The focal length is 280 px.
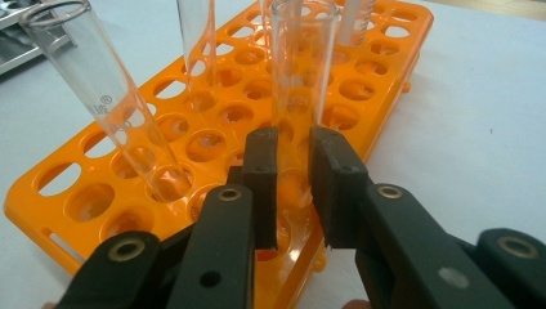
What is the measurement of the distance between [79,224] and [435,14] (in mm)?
348

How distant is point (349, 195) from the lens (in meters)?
0.076

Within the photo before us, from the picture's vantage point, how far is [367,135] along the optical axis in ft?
0.415

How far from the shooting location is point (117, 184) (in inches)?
4.53

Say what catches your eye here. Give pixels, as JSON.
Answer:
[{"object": "clear uncapped glass tube", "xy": [301, 97]}]

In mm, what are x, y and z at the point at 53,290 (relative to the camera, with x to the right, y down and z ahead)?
(-107, 66, 136)

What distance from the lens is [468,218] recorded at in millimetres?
148

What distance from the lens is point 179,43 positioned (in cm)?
27.7

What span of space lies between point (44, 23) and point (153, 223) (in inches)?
2.73

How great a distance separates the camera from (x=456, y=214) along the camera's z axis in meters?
0.150

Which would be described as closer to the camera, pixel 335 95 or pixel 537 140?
pixel 335 95

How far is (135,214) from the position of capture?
0.109 m

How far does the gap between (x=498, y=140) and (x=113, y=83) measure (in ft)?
0.712

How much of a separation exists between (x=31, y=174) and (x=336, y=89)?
5.78 inches

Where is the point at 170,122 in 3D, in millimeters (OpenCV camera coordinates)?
(-51, -16, 139)

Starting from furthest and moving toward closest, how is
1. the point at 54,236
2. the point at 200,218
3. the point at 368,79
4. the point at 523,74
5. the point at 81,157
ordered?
the point at 523,74 > the point at 368,79 > the point at 81,157 > the point at 54,236 > the point at 200,218

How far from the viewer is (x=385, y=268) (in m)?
0.070

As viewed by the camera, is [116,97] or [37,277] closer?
[116,97]
